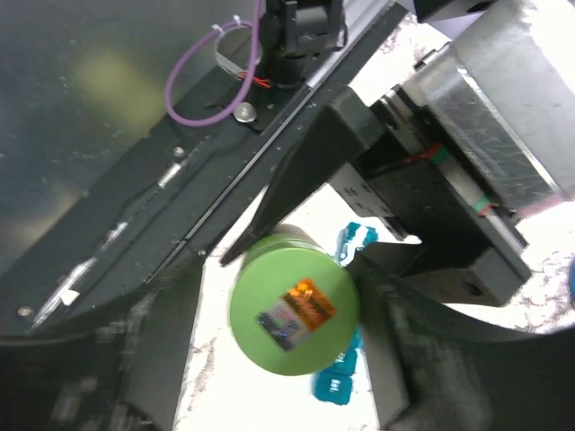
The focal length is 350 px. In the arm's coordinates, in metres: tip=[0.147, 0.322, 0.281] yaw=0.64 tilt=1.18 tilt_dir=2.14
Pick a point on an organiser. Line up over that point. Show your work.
Organiser: pixel (334, 385)
Spot straight below the gripper: (275, 263)
Offset right in the picture ≈ 0.095 m
Offset up in the picture ≈ -0.085 m
Picture right, in the arm's axes = (cos(yaw), sin(yaw)) = (cos(0.64), sin(0.64)) = (0.802, 0.597)
Picture up, in the arm's axes = (-sin(yaw), cos(yaw)) = (-0.597, 0.802)
Move = offset right · picture right + offset up · picture up = 0.095 · (0.802, 0.597) + (-0.085) · (-0.597, 0.802) = (0.127, -0.011) m
Goal = tip + move = (0.147, 0.322) + (0.127, -0.011) = (0.274, 0.311) m
Distance to move = √(0.127² + (-0.011)²) = 0.127 m
Lined up before moving (within 0.02 m)? 0.127 ≥ 0.02, so no
